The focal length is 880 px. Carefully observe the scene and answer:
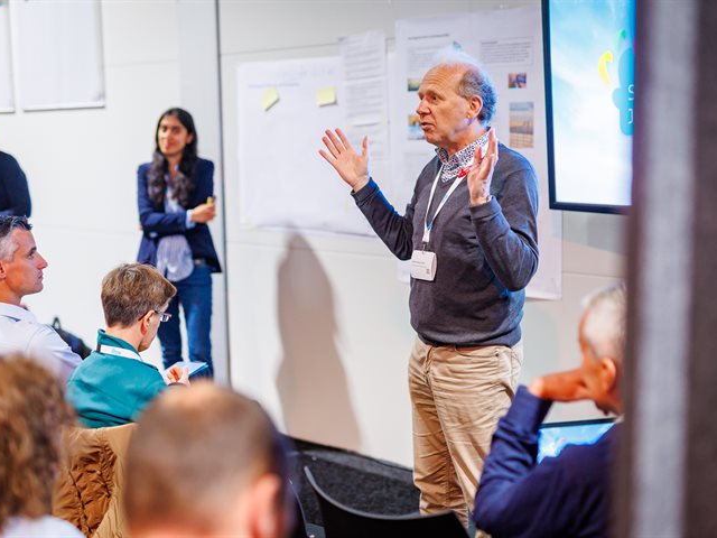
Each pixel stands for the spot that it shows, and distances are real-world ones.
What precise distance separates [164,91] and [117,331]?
2.47 m

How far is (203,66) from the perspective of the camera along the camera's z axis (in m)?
4.10

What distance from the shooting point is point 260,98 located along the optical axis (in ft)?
12.8

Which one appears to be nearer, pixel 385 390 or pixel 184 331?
pixel 385 390

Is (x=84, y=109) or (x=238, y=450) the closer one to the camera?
(x=238, y=450)

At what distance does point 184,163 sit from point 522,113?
5.12 feet

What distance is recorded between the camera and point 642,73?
0.59 m

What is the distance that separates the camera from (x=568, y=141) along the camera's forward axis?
2566mm

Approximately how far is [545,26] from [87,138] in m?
3.11

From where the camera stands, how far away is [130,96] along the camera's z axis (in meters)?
4.55

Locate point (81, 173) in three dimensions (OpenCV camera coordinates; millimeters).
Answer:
(-1558, -538, 4955)

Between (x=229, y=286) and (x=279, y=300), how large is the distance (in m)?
0.34

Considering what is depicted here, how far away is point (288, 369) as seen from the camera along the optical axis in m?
4.09

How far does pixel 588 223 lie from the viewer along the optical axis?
2924 millimetres

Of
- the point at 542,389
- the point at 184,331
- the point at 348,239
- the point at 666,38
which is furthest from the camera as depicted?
the point at 184,331

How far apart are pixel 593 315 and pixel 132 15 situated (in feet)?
12.5

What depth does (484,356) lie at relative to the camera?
2.42m

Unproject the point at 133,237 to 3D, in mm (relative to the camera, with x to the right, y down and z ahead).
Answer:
(-1192, -169, 4674)

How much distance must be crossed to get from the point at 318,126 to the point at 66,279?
2177 mm

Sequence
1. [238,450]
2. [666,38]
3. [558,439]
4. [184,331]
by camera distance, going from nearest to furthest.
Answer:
[666,38] → [238,450] → [558,439] → [184,331]

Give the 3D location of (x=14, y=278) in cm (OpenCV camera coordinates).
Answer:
(-93, 3, 239)

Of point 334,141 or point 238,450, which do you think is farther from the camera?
point 334,141

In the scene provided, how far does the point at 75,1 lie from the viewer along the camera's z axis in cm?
472
